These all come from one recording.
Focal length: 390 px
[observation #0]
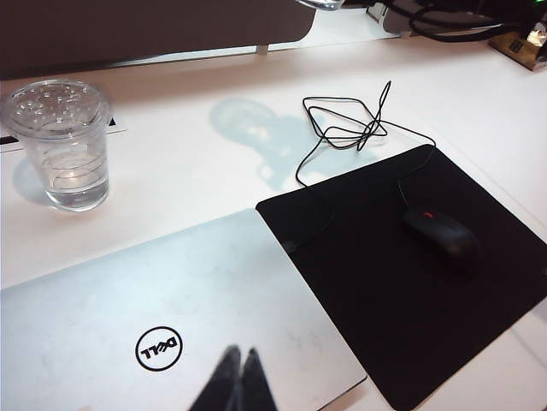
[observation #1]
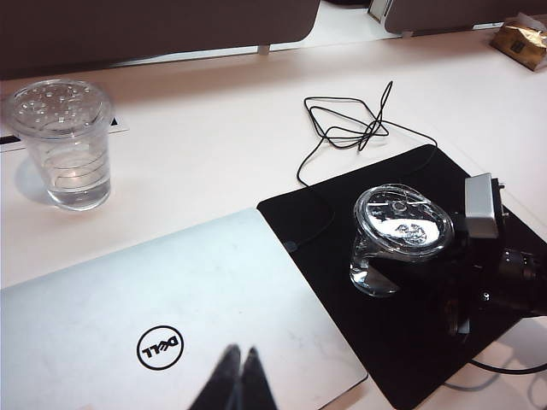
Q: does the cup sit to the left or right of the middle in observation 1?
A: left
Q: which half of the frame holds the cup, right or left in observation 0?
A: left
